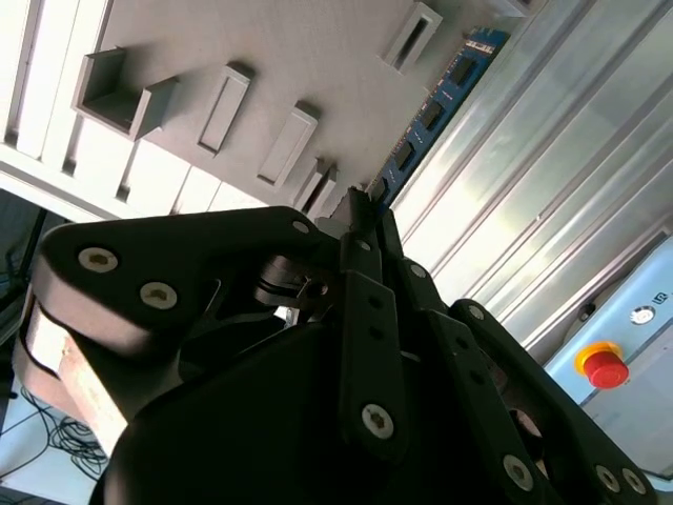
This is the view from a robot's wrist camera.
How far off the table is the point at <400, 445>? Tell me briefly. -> Measured up from the table, the point at <400, 445> is at 0.236 meters.
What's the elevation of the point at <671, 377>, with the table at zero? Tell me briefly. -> The point at <671, 377> is 0.033 meters above the table.
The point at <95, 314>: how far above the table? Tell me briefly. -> Relative to the table, the height of the point at <95, 314> is 0.222 meters.
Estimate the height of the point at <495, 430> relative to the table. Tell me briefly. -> The point at <495, 430> is 0.228 meters above the table.
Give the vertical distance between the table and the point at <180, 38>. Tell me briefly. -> The point at <180, 38> is 0.000 meters above the table.
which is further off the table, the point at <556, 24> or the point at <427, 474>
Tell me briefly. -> The one that's higher is the point at <427, 474>.
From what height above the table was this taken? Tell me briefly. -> The camera is 0.276 meters above the table.
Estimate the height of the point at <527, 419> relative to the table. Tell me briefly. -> Relative to the table, the height of the point at <527, 419> is 0.209 meters.
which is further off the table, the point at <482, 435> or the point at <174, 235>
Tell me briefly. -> Of the point at <482, 435> and the point at <174, 235>, the point at <482, 435> is higher.
